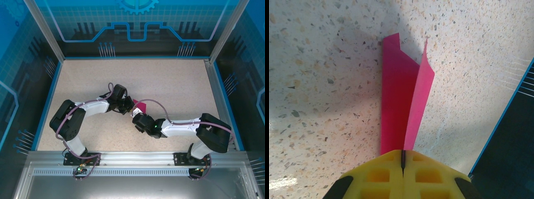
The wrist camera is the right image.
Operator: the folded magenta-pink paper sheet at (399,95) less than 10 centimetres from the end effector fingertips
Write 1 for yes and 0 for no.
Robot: 1
